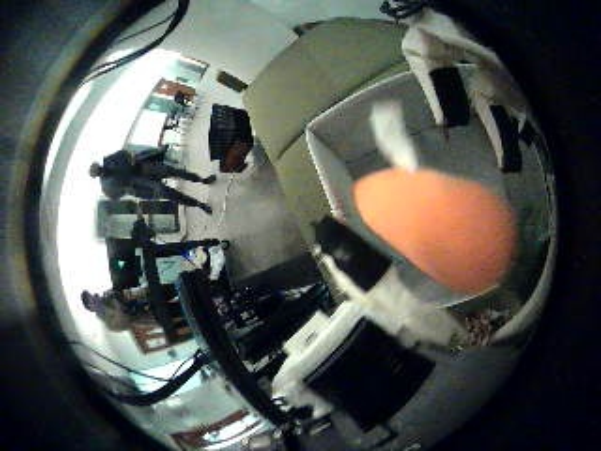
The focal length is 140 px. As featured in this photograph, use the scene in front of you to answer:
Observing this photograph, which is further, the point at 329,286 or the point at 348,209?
the point at 329,286

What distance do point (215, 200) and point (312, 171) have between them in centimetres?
182.6

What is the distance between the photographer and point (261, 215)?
118.9 cm

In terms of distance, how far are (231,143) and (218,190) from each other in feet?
3.435

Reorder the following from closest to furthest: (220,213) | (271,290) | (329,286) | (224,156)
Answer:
(329,286) → (271,290) → (224,156) → (220,213)

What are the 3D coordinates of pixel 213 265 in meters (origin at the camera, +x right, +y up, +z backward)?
(-0.820, -0.423, -1.159)

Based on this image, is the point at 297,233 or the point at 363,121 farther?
the point at 297,233

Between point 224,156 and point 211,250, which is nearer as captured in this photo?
point 224,156

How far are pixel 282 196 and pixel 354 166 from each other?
82.1 cm

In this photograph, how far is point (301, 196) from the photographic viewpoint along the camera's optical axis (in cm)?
38.7

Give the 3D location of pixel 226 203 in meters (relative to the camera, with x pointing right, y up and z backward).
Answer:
(-0.877, 0.209, -1.547)

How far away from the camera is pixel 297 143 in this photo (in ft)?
1.250

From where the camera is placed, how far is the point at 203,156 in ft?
6.775

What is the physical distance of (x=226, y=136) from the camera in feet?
2.475

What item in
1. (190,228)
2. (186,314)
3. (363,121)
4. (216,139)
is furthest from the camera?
(190,228)

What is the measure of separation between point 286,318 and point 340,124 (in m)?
0.374

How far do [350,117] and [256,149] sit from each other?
129.8 cm

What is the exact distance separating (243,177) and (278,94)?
104.7 centimetres

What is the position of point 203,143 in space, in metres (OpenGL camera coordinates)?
(-1.840, 1.491, -2.123)

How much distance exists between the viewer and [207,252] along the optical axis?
120.6 centimetres

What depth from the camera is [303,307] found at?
0.319 metres

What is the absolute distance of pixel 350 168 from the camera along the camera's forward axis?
271mm

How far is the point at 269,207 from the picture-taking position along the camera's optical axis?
3.724 feet
